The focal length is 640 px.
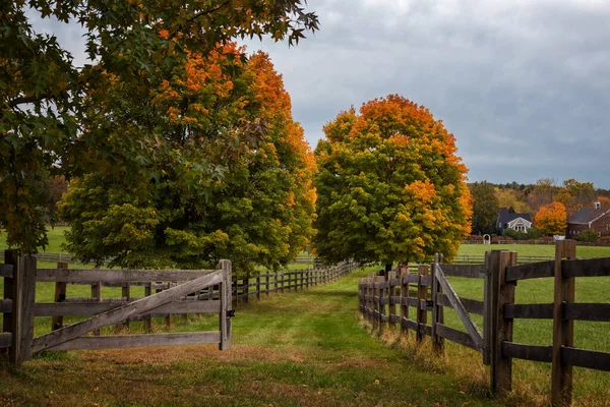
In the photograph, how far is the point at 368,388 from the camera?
8.44 metres

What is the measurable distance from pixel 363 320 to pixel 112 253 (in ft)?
30.9

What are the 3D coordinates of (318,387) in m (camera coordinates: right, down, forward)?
(0.18, 2.45, 8.52)

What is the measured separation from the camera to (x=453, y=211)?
3853 cm

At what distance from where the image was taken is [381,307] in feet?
56.1

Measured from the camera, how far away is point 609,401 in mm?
6191

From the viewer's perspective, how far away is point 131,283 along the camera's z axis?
1370 centimetres

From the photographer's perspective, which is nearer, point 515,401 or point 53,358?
point 515,401

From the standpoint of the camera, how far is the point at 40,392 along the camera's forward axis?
275 inches

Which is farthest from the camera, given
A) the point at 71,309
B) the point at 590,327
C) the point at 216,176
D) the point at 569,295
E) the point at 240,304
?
the point at 240,304

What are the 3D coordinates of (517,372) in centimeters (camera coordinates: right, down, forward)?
(306, 243, 917)

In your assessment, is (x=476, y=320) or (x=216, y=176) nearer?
(x=216, y=176)

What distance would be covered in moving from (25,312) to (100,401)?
286cm

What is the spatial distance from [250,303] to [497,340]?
77.8 feet

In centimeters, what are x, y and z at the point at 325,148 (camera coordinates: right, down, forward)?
(130, -345, 3975)

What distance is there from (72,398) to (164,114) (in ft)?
53.4

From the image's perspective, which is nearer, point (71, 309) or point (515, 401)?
point (515, 401)

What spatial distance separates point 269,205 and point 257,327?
621 centimetres

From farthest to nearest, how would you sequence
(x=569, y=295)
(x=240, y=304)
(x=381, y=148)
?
(x=381, y=148) > (x=240, y=304) > (x=569, y=295)

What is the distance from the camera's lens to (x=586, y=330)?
1938 cm

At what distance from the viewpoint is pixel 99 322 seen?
9219mm

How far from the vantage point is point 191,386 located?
27.0ft

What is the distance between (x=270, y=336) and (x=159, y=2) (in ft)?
37.0
